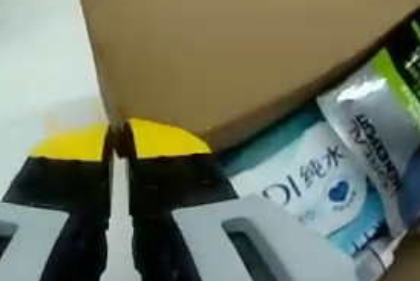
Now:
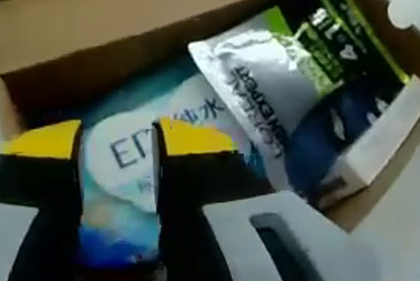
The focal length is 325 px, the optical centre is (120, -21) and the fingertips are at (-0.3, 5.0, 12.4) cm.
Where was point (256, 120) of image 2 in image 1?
[375, 164]
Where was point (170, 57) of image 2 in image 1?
[295, 109]
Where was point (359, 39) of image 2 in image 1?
out of view
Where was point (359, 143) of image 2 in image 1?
out of view
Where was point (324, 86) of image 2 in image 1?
out of view
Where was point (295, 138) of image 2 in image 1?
[405, 177]
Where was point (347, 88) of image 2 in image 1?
out of view
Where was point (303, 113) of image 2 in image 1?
[411, 153]
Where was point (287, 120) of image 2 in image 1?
[398, 161]
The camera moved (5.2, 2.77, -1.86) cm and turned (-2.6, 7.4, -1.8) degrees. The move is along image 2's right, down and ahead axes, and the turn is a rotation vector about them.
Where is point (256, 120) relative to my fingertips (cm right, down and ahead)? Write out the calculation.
Same point in image 1: (375, 164)
Lens distortion: too large to triangulate
Estimated depth: about 16.5 cm
Right of the camera: about 7.9 cm
Down from the camera: about 8.3 cm
Offset = (right, down, depth) - fingertips = (7.9, 8.3, 16.5) - (-0.3, 5.0, 12.4) = (8.2, 3.3, 4.1) cm
Is that point where the fingertips would close? no
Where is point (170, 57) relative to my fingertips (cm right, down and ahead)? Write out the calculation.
Same point in image 1: (295, 109)
Lens distortion: too large to triangulate
Estimated depth: about 20.7 cm
Right of the camera: about 3.3 cm
Down from the camera: about 5.1 cm
Offset = (right, down, depth) - fingertips = (3.3, 5.1, 20.7) - (-0.3, 5.0, 12.4) = (3.6, 0.1, 8.3) cm
Is that point where the fingertips would close? no
